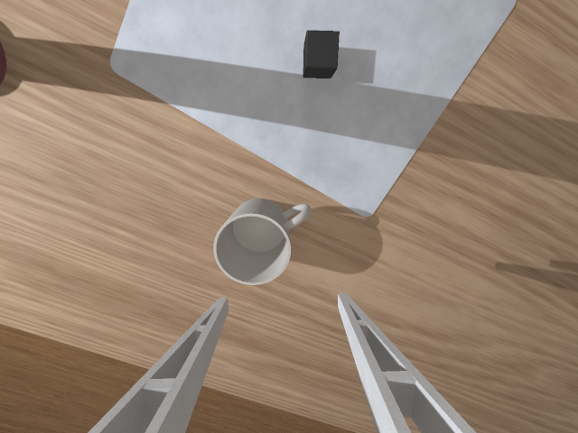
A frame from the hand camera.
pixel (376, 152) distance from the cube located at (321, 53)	0.139 m.
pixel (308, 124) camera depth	0.297 m.
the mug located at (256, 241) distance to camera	0.334 m.
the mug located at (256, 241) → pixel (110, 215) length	0.212 m.
